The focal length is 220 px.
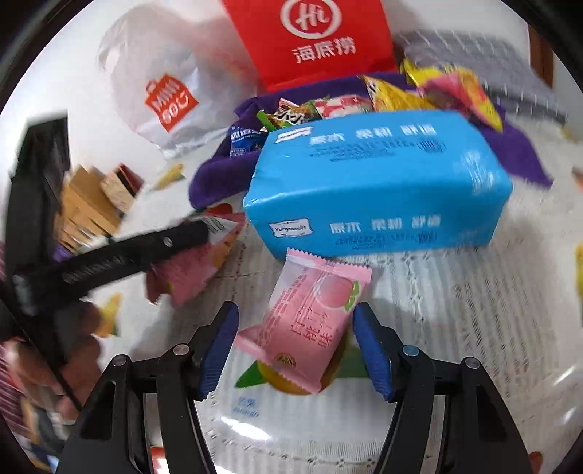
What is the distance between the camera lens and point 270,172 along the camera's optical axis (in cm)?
12.5

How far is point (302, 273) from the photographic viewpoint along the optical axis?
13.1 centimetres

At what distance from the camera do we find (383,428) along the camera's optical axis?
7.8 cm

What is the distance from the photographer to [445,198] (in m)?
0.092

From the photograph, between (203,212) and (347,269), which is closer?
(347,269)

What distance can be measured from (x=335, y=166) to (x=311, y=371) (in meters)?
0.104

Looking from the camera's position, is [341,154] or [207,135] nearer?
[341,154]

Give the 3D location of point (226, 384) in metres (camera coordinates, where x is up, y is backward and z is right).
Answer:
(-0.084, -0.115, -0.043)

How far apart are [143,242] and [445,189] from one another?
0.155 meters

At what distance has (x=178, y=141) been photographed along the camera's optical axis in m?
0.356

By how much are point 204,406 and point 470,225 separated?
0.197 metres

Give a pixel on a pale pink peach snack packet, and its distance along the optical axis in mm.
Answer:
(310, 321), 110 mm

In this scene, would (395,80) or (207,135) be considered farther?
(207,135)

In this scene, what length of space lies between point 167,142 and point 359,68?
370mm

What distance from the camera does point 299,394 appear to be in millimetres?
102

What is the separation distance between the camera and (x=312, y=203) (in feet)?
0.364

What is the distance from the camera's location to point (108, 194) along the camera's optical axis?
0.594m

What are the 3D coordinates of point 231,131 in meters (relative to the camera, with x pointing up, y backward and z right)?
(0.128, -0.215, -0.070)
